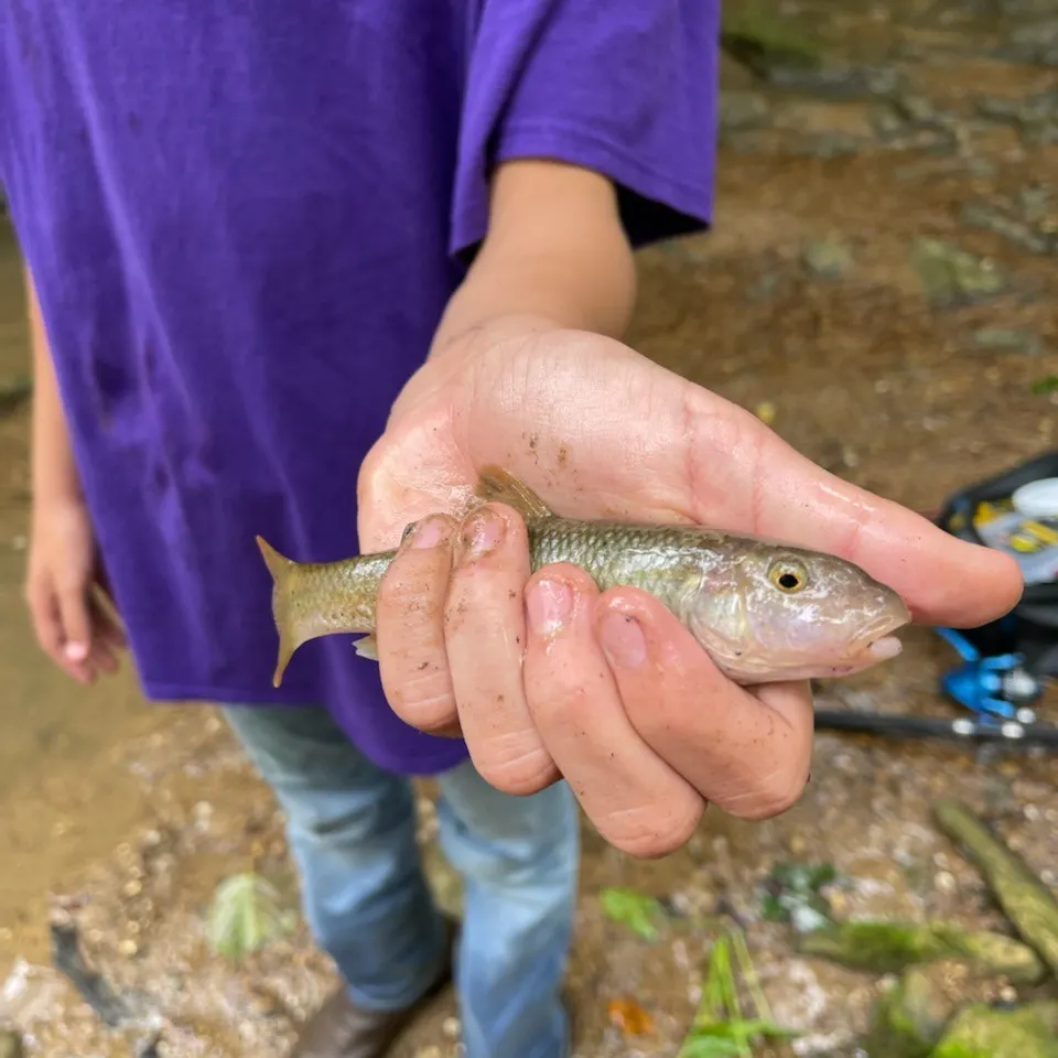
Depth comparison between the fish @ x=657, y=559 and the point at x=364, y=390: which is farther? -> The point at x=364, y=390.
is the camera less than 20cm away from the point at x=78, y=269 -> No.
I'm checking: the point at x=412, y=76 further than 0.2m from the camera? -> Yes.
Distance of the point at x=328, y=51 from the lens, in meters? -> 0.34m.
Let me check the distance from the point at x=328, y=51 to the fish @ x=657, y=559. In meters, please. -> 0.14m.
